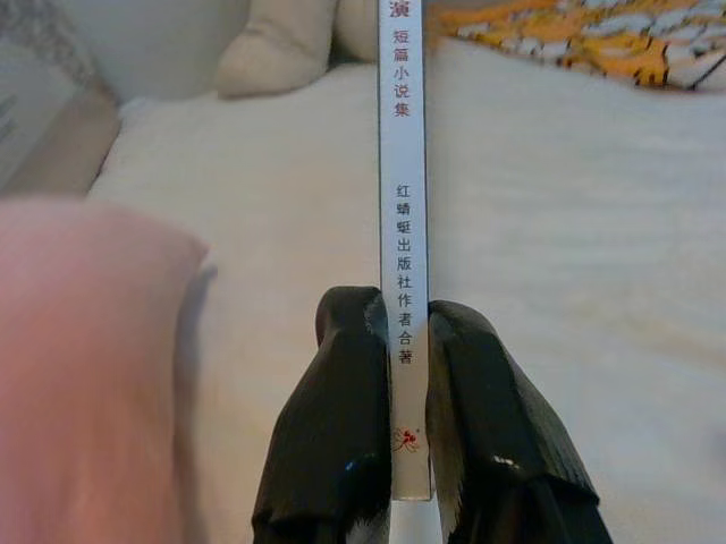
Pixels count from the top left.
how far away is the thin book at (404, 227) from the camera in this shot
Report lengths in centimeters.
Depth: 9.3 centimeters.
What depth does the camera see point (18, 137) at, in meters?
Close to 0.614 meters.
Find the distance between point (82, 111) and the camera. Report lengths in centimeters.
81.4 centimeters, roughly.
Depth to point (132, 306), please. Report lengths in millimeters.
253 millimeters from the camera.
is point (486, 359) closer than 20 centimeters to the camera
yes
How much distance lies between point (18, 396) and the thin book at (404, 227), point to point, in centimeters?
I get 18.8 centimeters.
